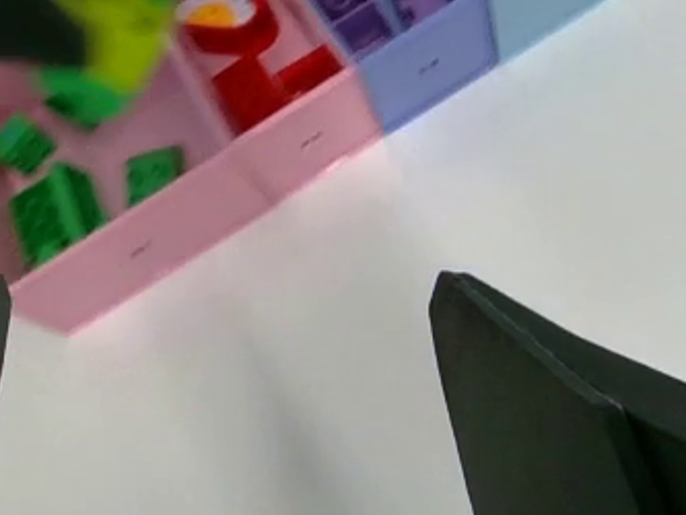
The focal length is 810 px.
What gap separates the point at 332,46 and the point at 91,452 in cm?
25.8

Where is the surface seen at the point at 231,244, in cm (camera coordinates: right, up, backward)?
(-6.5, 0.8, -46.9)

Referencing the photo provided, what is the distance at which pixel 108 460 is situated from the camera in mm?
444

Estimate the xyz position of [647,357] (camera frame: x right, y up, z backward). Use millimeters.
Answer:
(139, -45, -400)

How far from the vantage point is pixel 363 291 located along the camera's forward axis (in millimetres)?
442

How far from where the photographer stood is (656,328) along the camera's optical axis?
1.323ft

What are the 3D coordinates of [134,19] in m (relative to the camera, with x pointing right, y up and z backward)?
(-0.061, 0.070, -0.227)

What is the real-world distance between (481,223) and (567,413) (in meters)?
0.346

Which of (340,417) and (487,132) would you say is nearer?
(340,417)

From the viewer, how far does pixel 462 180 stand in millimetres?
449

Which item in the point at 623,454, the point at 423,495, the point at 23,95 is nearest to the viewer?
the point at 623,454

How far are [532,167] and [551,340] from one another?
1.124 feet

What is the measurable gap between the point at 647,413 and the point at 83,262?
36.9cm

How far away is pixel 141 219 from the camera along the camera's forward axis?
1.351 ft

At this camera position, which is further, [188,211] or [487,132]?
[487,132]

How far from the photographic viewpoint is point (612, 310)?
16.15 inches

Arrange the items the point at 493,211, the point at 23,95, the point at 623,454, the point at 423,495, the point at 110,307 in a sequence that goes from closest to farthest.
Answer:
1. the point at 623,454
2. the point at 423,495
3. the point at 493,211
4. the point at 110,307
5. the point at 23,95

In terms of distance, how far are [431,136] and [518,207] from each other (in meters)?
0.063

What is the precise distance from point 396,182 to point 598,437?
1.223 feet

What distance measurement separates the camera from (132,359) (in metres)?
0.461

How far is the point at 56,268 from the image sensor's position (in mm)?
410

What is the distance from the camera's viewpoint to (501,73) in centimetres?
46.4

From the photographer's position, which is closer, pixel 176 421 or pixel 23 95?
pixel 176 421
